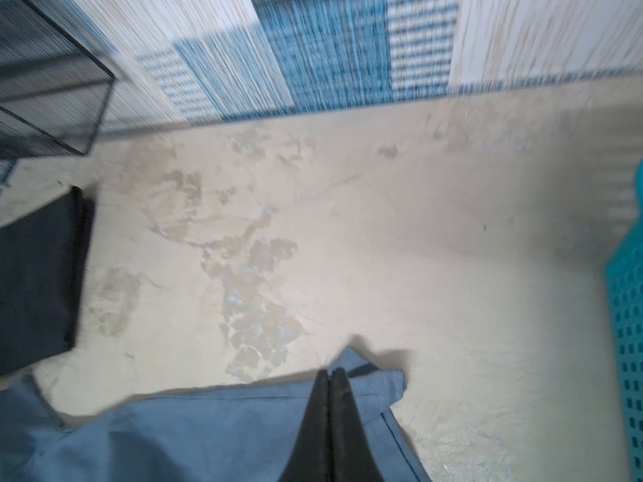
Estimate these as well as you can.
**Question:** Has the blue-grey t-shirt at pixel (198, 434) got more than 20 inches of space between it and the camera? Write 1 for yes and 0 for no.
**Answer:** 0

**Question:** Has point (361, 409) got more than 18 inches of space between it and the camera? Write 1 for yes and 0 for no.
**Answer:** 0

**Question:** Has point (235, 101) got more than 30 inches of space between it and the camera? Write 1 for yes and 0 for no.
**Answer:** 0

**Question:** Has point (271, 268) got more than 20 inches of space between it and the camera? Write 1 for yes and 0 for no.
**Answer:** 0

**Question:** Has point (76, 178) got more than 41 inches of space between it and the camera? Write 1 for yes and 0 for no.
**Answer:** 0

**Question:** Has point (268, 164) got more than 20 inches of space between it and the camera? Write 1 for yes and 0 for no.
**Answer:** 0

